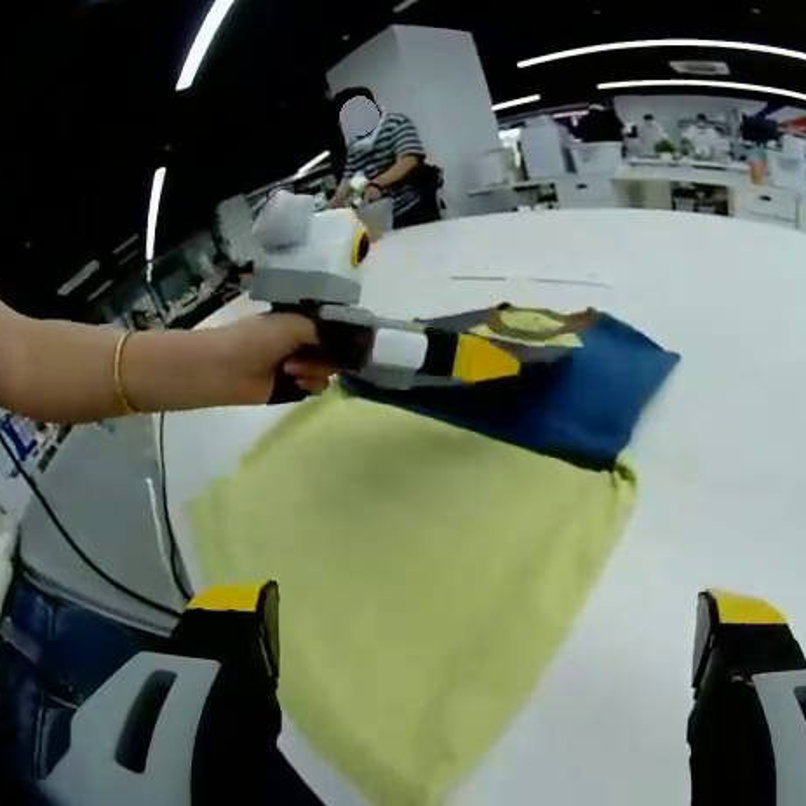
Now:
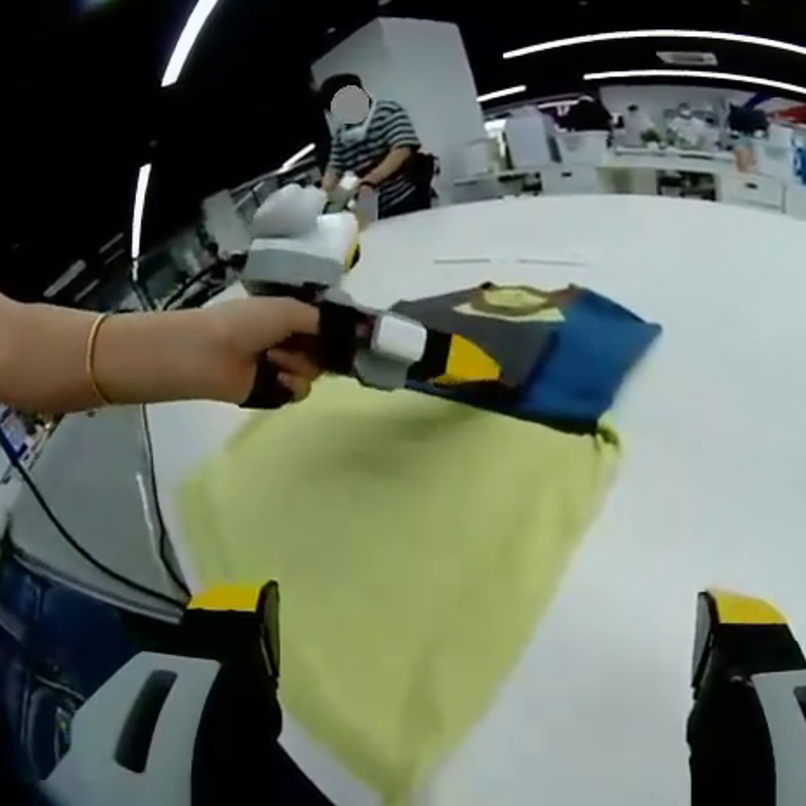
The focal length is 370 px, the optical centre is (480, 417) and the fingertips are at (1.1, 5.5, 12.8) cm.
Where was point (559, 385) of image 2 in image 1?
[577, 417]
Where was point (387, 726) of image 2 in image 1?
[398, 746]
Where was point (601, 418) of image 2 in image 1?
[619, 456]
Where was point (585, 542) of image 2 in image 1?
[602, 578]
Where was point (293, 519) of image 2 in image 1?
[306, 540]
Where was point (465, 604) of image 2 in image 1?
[480, 634]
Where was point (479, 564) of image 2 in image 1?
[494, 596]
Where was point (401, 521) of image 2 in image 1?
[416, 548]
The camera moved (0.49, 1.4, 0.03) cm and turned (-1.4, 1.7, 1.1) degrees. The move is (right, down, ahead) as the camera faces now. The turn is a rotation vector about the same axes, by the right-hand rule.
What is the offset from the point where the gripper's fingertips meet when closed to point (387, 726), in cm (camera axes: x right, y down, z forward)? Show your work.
Same point in image 1: (398, 746)
Lens distortion: too large to triangulate
Estimated depth ≈ 12.1 cm
Right of the camera ≈ -4.2 cm
Down from the camera ≈ 14.2 cm
From the fingertips = (right, down, depth) - fingertips = (-4.2, 14.2, 12.1) - (1.1, 5.5, 12.8) = (-5.3, 8.7, -0.7) cm
Between the fingers? no
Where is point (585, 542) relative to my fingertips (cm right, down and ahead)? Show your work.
Same point in image 1: (602, 578)
Lens distortion: too large to triangulate
Estimated depth ≈ 17.7 cm
Right of the camera ≈ 5.4 cm
Down from the camera ≈ 6.4 cm
From the fingertips = (right, down, depth) - fingertips = (5.4, 6.4, 17.7) - (1.1, 5.5, 12.8) = (4.3, 0.9, 4.9) cm
Between the fingers? no
